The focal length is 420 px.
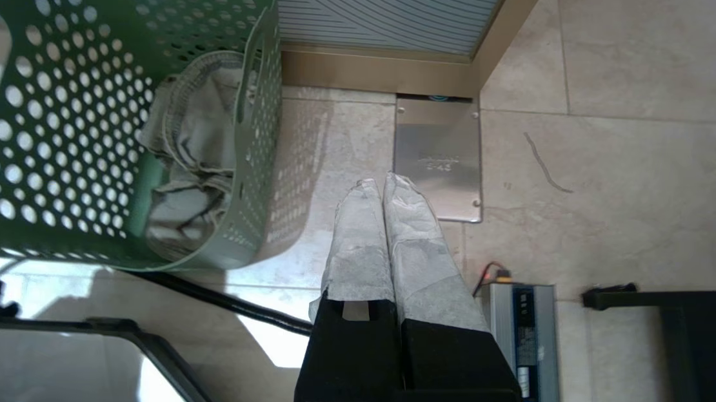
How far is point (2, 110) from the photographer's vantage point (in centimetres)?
43.3

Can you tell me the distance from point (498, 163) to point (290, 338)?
47.7 centimetres

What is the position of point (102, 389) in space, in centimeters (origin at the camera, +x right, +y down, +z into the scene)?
(-27.4, 20.2, 42.9)

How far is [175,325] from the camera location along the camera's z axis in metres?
0.668

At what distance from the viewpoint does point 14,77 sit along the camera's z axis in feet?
1.451

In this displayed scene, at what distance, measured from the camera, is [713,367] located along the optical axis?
61.4 centimetres

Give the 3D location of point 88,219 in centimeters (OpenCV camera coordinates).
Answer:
(-38.3, 2.6, 57.4)

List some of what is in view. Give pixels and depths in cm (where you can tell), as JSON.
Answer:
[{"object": "basket", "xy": [62, 167], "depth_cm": 52.0}, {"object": "black cable", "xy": [222, 299]}]

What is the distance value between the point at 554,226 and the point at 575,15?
0.441 m

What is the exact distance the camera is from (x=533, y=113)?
2.593 ft

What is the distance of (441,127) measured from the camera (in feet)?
2.555

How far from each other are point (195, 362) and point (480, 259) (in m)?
0.500

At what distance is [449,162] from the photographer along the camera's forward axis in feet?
2.500

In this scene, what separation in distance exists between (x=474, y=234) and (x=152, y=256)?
21.12 inches

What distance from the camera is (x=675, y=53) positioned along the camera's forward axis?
824mm
